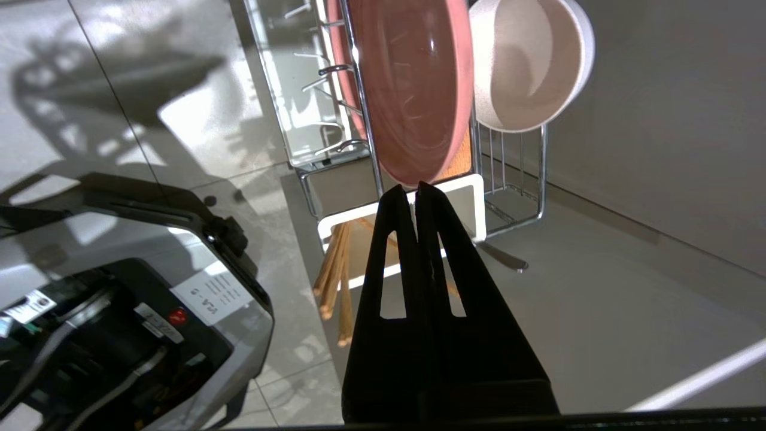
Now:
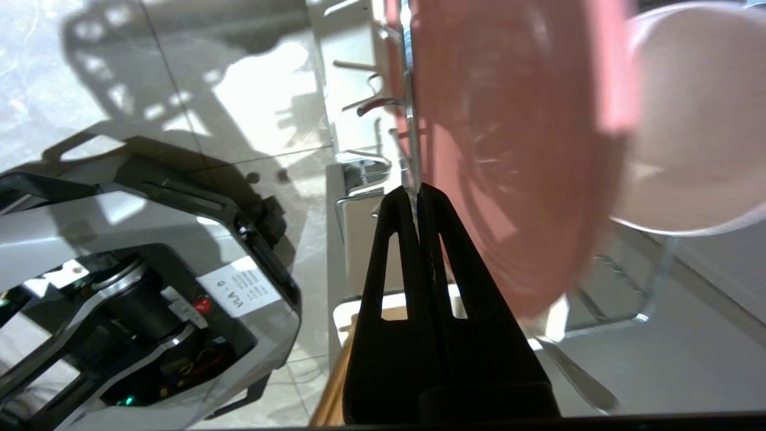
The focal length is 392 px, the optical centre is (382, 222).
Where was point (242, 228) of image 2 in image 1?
[210, 237]
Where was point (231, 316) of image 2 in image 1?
[207, 325]
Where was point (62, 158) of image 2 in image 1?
[12, 201]
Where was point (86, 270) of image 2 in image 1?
[52, 302]
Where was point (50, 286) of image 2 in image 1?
[14, 323]
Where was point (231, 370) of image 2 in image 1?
[209, 383]
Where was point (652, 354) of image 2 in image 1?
[551, 240]
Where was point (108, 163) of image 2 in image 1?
[66, 197]
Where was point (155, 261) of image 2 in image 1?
[127, 279]
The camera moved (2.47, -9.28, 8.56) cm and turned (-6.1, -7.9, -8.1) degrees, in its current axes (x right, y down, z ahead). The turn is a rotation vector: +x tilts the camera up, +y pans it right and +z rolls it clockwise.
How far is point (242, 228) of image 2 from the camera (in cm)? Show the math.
Match in image 1: (210, 237)
Lens distortion: small
With the camera's turn undone = (210, 237) rotated by (6.1, 7.9, 8.1) degrees = (273, 176)
Parallax in y = 176 - 228 = -52 px
Pixels from centre = 176 - 222 = -46 px
Depth = (focal length * move down - pixels from centre * move ahead) / parallax = (392 * (-9.28) - (-46) * 8.56) / (-52) = (-3637.76 - (-393.76)) / (-52) = -3244 / (-52) = 62.4 cm
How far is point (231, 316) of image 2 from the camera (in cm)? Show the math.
Match in image 1: (207, 325)
Lens distortion: small
With the camera's turn undone = (207, 325) rotated by (6.1, 7.9, 8.1) degrees = (262, 257)
Parallax in y = 257 - 316 = -59 px
Pixels from centre = 257 - 222 = 35 px
Depth = (focal length * move down - pixels from centre * move ahead) / parallax = (392 * (-9.28) - 35 * 8.56) / (-59) = (-3637.76 - 299.6) / (-59) = -3937.36 / (-59) = 66.7 cm
